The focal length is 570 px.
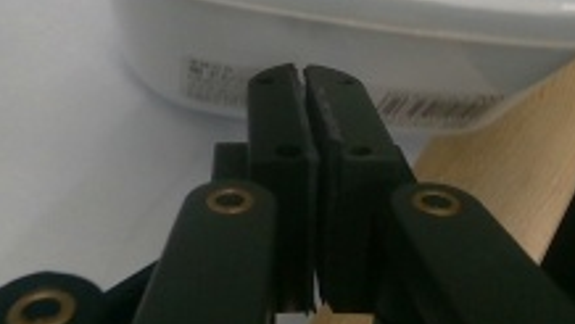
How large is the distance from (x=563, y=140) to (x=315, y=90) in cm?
11.8

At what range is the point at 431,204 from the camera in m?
0.08

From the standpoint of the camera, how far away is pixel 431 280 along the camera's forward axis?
65mm

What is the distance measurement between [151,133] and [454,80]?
0.07m

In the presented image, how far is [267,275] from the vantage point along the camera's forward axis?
64 millimetres

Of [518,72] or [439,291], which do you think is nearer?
[439,291]

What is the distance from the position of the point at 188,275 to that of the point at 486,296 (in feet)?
0.10

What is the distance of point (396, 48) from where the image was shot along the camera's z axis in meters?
0.10

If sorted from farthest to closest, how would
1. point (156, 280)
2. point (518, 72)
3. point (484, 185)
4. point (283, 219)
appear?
point (484, 185)
point (518, 72)
point (283, 219)
point (156, 280)

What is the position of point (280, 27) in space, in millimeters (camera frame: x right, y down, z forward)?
(-1, -23, 97)

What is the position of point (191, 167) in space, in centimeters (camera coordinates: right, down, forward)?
(-2.4, 0.1, 14.0)

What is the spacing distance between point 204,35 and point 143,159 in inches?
1.85

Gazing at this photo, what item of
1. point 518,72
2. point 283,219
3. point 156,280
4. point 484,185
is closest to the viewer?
point 156,280

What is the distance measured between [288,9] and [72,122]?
6.7 cm

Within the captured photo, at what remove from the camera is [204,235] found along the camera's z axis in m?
0.07

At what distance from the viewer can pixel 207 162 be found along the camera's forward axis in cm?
14.0

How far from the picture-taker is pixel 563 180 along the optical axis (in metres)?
0.18

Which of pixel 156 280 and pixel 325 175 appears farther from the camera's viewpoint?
pixel 325 175

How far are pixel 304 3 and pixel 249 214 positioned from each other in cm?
4.4

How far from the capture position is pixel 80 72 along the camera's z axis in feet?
0.47

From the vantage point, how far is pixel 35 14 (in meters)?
0.15

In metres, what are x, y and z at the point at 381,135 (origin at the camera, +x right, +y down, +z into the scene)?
(0.014, -0.004, 0.088)
